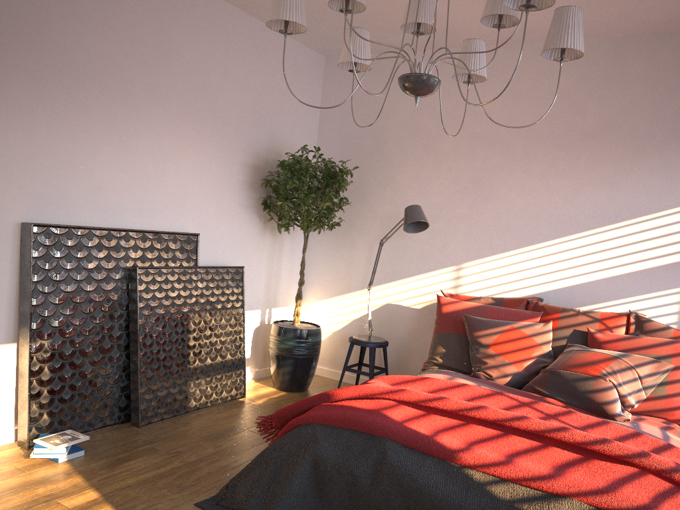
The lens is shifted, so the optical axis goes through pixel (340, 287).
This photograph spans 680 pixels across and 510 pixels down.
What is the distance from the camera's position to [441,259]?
4845mm

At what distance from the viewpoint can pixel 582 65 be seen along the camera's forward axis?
4242mm

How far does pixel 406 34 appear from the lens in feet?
14.9

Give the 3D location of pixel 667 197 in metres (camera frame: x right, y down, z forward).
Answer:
(2.22, -0.61, 3.99)

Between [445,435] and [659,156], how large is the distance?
268 cm

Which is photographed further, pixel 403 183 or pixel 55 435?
pixel 403 183

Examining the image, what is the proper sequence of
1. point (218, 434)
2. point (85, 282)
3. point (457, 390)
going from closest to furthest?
point (457, 390)
point (85, 282)
point (218, 434)

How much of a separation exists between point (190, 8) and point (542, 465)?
11.6 ft

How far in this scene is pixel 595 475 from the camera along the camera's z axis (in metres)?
2.31

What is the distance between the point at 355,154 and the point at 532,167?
1555 millimetres

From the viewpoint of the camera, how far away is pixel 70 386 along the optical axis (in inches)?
135

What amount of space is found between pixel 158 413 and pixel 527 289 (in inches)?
111

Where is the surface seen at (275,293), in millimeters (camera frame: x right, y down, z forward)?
(-575, 58, 5218)

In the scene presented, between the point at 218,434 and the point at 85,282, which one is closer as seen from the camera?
the point at 85,282

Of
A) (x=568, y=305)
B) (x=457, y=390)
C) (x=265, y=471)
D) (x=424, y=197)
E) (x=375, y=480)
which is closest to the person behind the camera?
(x=375, y=480)

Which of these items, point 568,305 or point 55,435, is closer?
point 55,435

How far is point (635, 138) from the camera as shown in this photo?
13.4 feet

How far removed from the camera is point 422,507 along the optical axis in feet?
7.96

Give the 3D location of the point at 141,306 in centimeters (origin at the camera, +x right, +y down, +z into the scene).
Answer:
(-126, 12, 372)

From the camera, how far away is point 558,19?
2245 mm

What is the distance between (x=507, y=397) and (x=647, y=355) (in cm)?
116

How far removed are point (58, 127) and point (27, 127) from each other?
0.58 feet

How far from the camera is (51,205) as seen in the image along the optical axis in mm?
3318
